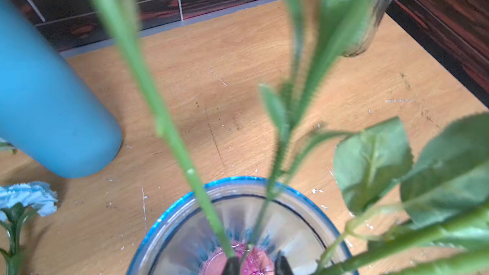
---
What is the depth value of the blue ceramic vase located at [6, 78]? 18.2 cm
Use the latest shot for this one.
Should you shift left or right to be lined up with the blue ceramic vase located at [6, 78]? Left
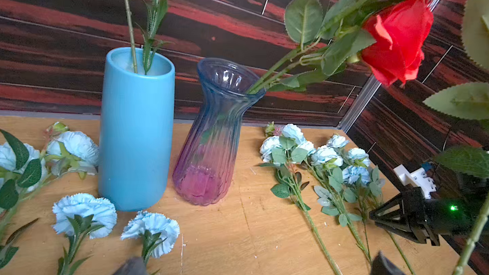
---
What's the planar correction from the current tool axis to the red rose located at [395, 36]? 11.2 cm right and 7.3 cm up
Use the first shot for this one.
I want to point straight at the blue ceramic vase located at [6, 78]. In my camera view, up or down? Up
